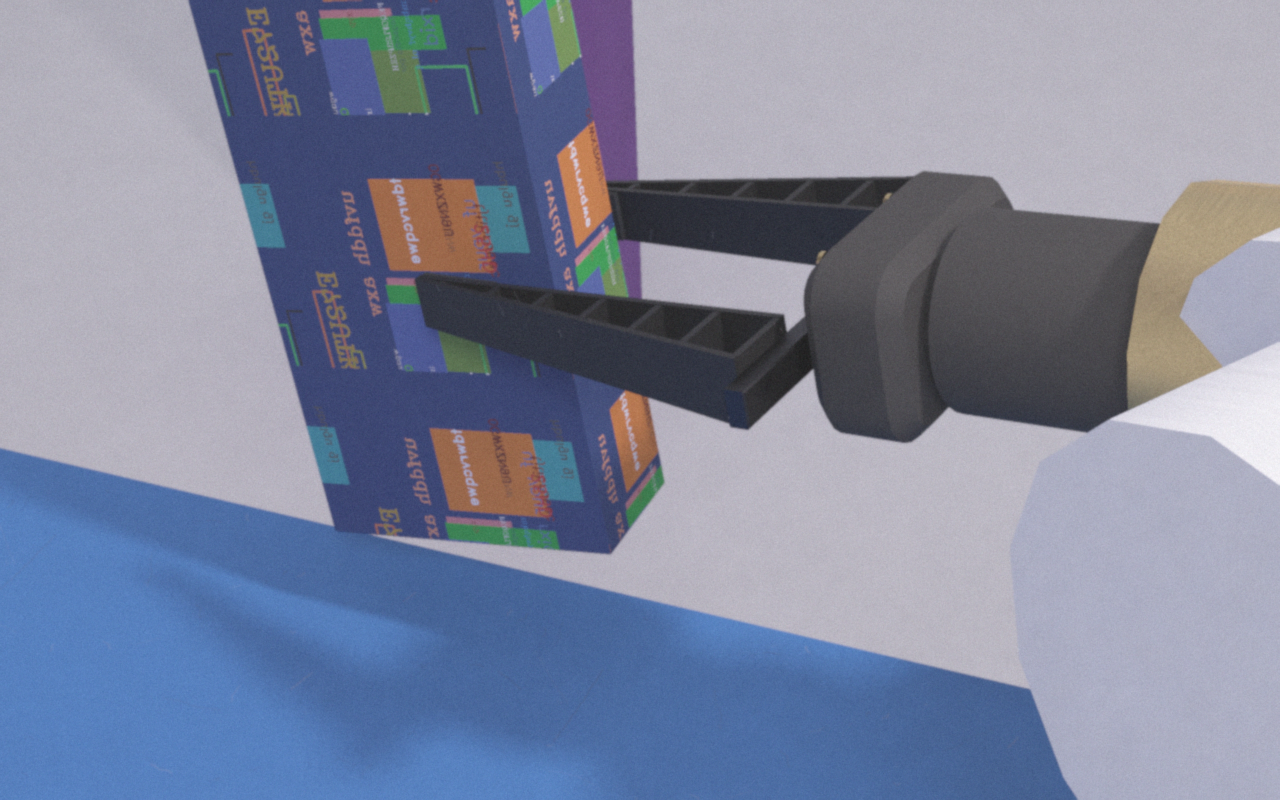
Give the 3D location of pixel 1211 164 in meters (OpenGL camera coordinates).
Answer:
(0.640, 0.264, -2.555)

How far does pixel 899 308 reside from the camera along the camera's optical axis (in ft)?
1.742

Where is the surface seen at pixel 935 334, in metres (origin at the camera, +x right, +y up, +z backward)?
(0.069, 0.015, -0.535)

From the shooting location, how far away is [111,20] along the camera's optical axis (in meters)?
2.917

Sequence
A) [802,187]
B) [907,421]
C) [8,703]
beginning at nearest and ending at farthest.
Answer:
1. [907,421]
2. [802,187]
3. [8,703]

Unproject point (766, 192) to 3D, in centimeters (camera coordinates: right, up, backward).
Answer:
(3.5, 5.7, -63.1)

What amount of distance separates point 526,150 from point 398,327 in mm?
76

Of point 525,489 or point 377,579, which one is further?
point 377,579

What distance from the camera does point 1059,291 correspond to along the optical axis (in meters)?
0.518

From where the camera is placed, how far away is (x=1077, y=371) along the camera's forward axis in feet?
1.696

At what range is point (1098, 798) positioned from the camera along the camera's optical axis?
372 mm

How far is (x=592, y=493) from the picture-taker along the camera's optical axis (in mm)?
648

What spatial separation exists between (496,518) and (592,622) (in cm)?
6.0

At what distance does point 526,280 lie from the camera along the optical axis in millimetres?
620

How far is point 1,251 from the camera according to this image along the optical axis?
2480 millimetres

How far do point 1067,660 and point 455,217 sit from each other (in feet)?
0.964

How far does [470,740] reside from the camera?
0.668 meters

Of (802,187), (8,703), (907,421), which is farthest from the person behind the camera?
(8,703)

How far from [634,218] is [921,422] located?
0.133 m

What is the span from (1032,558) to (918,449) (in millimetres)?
1800

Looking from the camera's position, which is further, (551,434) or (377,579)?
(377,579)

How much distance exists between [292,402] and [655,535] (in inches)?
16.36

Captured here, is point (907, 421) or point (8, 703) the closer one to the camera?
point (907, 421)
